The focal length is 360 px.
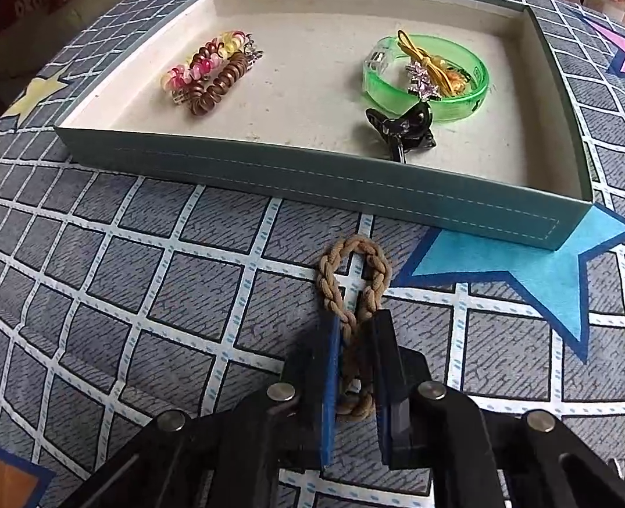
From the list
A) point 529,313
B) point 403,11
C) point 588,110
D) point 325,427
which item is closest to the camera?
point 325,427

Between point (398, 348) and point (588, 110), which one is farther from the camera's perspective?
point (588, 110)

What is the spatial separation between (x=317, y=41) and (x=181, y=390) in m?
0.242

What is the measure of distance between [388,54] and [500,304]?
0.160 meters

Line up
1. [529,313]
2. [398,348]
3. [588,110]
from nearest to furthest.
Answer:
[398,348] → [529,313] → [588,110]

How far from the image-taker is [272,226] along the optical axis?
0.161 meters

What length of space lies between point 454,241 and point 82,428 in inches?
7.36

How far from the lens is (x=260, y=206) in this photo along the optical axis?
0.167m

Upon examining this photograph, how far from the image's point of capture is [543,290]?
12.8cm

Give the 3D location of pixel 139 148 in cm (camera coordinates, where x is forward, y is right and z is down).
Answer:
(16.2, -8.9, -5.2)

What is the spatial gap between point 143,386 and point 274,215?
9.6 cm

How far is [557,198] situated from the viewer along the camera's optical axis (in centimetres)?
10.8

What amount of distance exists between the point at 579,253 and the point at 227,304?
160 millimetres

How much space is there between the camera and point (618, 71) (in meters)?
0.203

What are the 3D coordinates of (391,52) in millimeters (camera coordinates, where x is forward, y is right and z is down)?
(196, 47, -126)

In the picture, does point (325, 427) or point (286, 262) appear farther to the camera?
point (286, 262)

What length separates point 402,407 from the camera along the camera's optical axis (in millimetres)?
76

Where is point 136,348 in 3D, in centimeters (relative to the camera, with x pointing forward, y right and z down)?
(13.8, -7.7, 4.1)

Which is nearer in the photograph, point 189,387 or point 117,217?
point 189,387

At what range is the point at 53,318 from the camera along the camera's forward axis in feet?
0.491

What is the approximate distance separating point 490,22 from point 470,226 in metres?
0.209

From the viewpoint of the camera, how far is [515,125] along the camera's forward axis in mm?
171

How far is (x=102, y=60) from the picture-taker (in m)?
0.292
